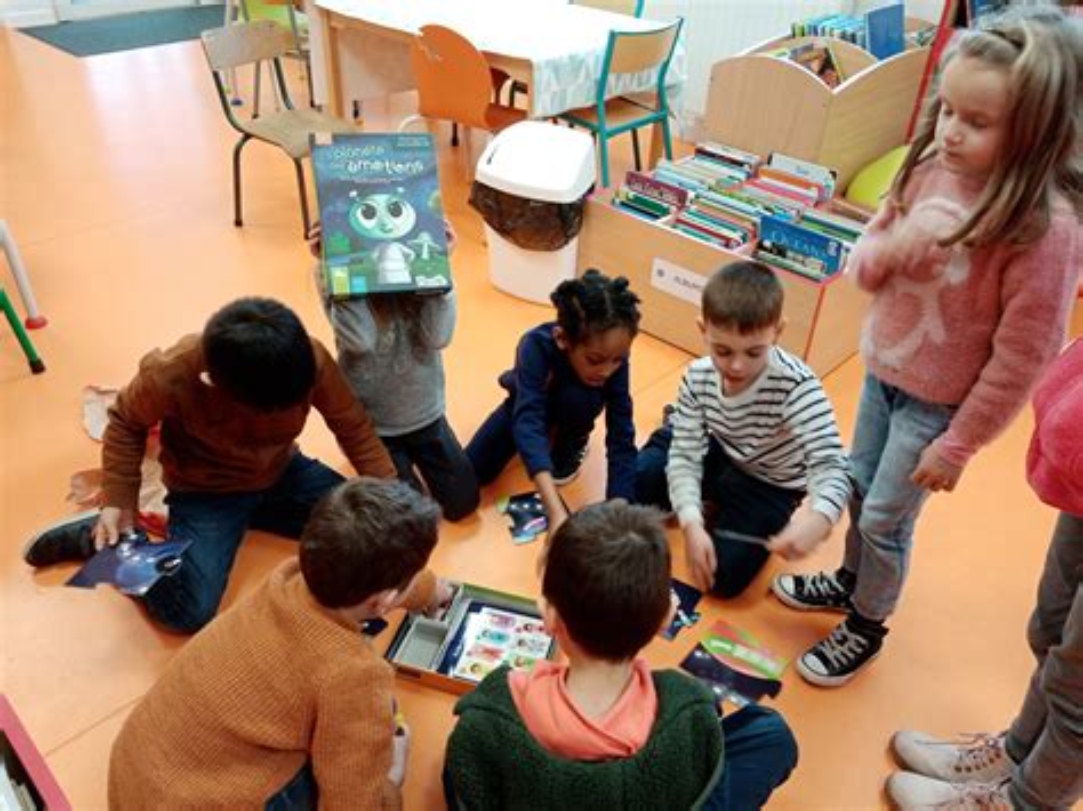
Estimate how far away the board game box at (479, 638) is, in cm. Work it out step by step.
Edge pixels: (393, 666), (538, 605)
Physical size ≈ 30.7 cm
Size in pixels = √((538 - 393)² + (666 - 605)²) = 157 px
Focal length ≈ 850 px
Distance from the camera = focal length · physical size / size in pixels = 850 · 30.7 / 157 = 166.2 cm
